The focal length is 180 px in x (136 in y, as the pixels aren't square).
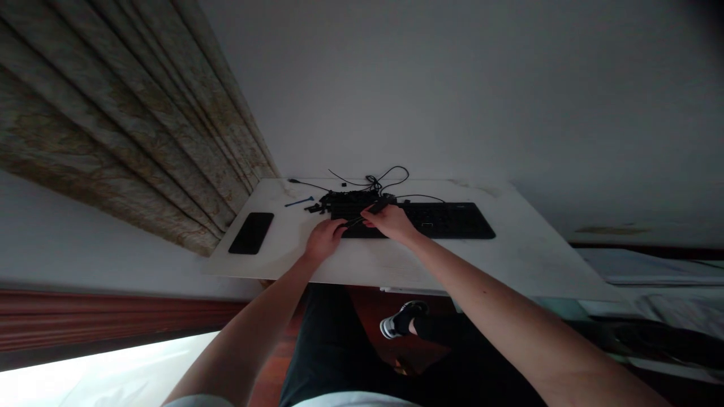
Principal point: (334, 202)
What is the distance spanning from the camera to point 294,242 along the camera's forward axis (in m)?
0.48

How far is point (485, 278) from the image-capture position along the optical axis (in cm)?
24.6

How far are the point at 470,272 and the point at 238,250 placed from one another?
485 millimetres

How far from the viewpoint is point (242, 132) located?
1.546 ft

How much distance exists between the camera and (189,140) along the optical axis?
0.32 m

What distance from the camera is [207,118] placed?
36.6cm

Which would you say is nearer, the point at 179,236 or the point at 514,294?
the point at 514,294

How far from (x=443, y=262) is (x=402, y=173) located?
1.404 ft

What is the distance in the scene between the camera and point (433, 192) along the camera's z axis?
22.23 inches

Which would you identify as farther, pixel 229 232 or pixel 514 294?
pixel 229 232

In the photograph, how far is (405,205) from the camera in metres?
0.54

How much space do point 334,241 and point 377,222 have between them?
12.2cm

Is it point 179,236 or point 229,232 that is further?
point 229,232

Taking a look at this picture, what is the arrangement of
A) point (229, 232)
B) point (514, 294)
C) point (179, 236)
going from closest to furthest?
1. point (514, 294)
2. point (179, 236)
3. point (229, 232)

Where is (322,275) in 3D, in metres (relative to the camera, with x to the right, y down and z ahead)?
(-0.029, 0.230, 0.420)

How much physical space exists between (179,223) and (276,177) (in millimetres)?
367

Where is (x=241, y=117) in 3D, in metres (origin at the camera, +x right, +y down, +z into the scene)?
(-0.230, -0.282, 0.437)

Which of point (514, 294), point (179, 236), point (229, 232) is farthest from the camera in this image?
point (229, 232)

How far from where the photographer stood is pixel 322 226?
16.63 inches

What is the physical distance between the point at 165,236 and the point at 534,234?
2.750ft

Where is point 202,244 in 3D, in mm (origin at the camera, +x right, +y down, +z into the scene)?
(-343, 144, 457)

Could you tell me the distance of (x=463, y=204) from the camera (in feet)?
1.69

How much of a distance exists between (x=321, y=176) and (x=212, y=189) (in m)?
0.35
